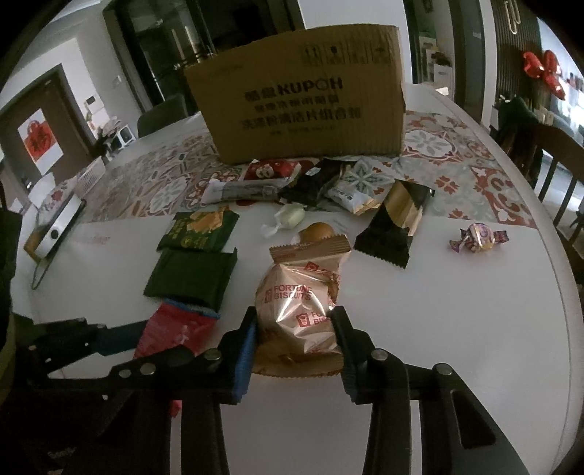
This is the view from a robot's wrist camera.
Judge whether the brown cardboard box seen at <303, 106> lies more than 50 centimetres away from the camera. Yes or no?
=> no
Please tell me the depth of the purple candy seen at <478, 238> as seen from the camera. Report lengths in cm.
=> 12.3 centimetres
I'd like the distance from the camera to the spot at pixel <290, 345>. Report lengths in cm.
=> 9.2 centimetres
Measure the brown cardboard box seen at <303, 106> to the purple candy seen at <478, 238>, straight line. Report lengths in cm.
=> 20.0 centimetres
